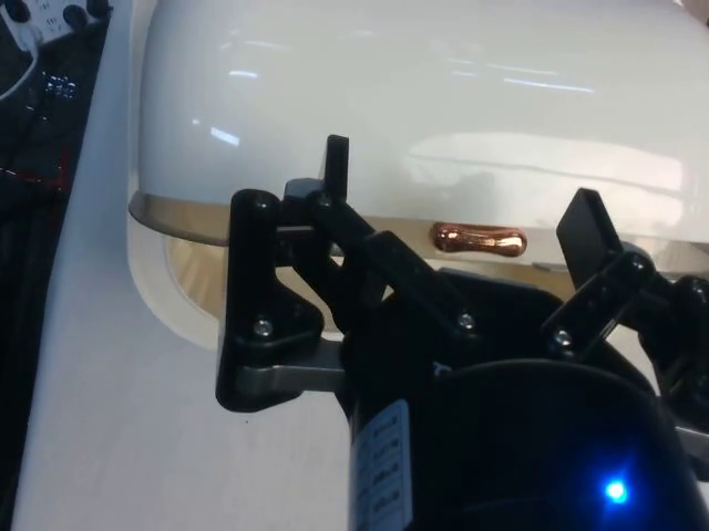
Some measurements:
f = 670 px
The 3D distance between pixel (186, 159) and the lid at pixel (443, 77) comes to 11.9 cm.
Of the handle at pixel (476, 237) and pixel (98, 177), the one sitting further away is pixel (98, 177).
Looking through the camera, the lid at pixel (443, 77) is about 29.9 cm away.
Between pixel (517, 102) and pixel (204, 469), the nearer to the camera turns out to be pixel (517, 102).
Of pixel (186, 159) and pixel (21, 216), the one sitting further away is pixel (21, 216).
